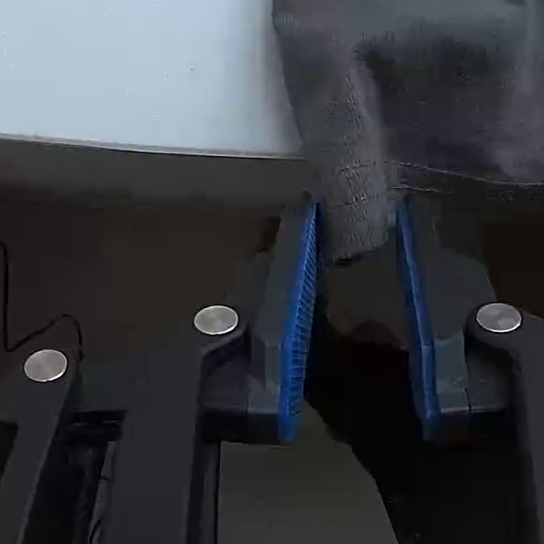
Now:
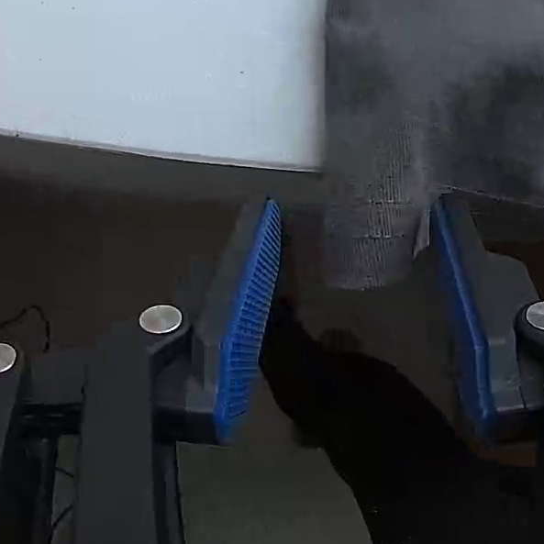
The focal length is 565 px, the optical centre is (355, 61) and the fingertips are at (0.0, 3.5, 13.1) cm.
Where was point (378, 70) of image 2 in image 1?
[323, 61]
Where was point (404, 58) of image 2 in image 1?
[348, 48]
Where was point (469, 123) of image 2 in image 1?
[421, 107]
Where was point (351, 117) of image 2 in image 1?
[303, 107]
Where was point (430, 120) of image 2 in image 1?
[379, 107]
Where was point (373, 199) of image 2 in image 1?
[337, 184]
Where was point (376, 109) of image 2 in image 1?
[323, 98]
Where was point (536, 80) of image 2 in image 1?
[482, 62]
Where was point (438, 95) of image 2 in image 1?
[384, 82]
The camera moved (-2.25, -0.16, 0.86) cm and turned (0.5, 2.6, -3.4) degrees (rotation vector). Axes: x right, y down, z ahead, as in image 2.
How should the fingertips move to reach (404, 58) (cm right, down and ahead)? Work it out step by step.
Match in image 1: (348, 48)
Lens distortion: small
Corrected for the turn = (348, 48) rotated by (-0.5, -2.6, 3.4) degrees = (323, 52)
Shift in x = 323 - 404 = -81 px
Pixels from centre = 323 - 355 = -32 px
Depth = (focal length · move right - pixels from centre · move ahead) / shift = (565 · (-2.25) - (-32) · 0.86) / (-81) = (-1271.25 - (-27.52)) / (-81) = -1243.73 / (-81) = 15.4 cm
Right of the camera = (x - centre x) · depth / focal length = (404 - 355) · 15.4 / 565 = 1.3 cm
Down from the camera = (y - centre y) · depth / focal length = (58 - 61) · 15.4 / 565 = -0.1 cm
From the fingertips = (right, down, depth) - fingertips = (1.3, -0.1, 15.4) - (0.0, 3.5, 13.1) = (1.3, -3.6, 2.3) cm
Is that point where the fingertips would close? no
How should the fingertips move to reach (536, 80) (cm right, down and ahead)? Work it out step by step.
Match in image 1: (482, 62)
Lens distortion: small
Corrected for the turn = (482, 62) rotated by (-0.5, -2.6, 3.4) degrees = (455, 74)
Shift in x = 455 - 536 = -81 px
Pixels from centre = 455 - 355 = 100 px
Depth = (focal length · move right - pixels from centre · move ahead) / shift = (565 · (-2.25) - 100 · 0.86) / (-81) = (-1271.25 - 86) / (-81) = -1357.25 / (-81) = 16.8 cm
Right of the camera ≈ 5.6 cm
Down from the camera ≈ 0.6 cm
From the fingertips = (right, down, depth) - fingertips = (5.6, 0.6, 16.8) - (0.0, 3.5, 13.1) = (5.6, -2.9, 3.7) cm
Is that point where the fingertips would close? no
